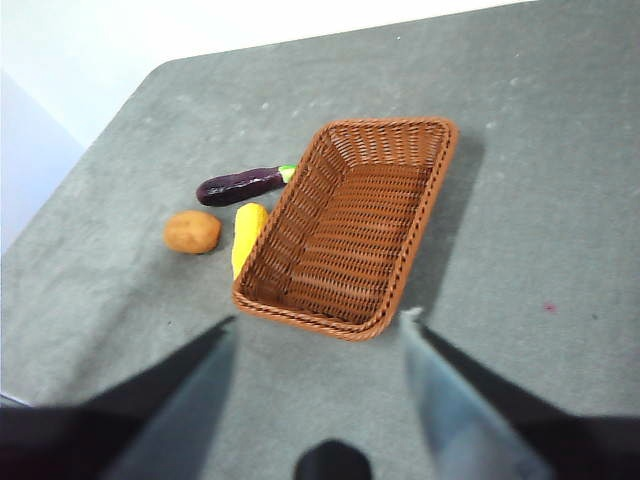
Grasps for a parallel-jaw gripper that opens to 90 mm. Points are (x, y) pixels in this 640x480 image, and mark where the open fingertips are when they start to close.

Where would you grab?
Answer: [[171, 258], [213, 211]]

